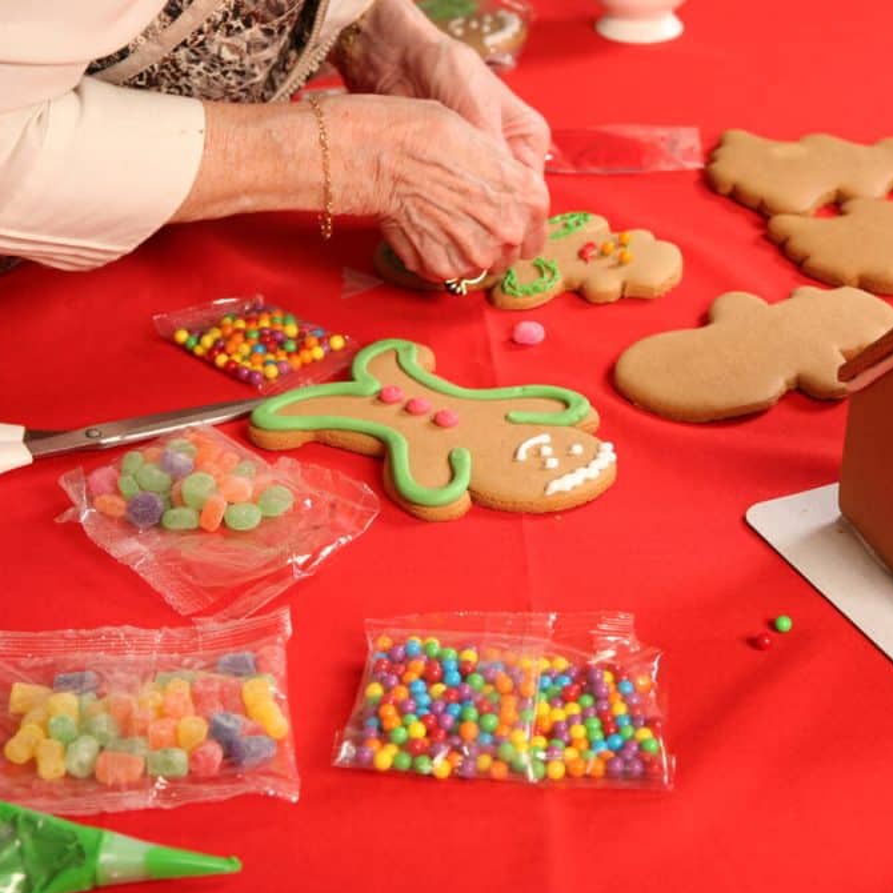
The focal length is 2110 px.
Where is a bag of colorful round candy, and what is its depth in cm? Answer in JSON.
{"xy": [511, 700], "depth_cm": 68.6}
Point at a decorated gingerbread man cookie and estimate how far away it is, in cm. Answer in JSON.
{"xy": [448, 435], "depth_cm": 79.4}
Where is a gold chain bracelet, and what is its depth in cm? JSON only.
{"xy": [327, 171], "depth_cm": 85.7}
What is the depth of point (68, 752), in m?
0.659
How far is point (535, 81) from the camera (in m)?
1.104
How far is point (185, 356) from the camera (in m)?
0.859
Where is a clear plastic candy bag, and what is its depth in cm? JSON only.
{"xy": [132, 717], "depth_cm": 66.9}
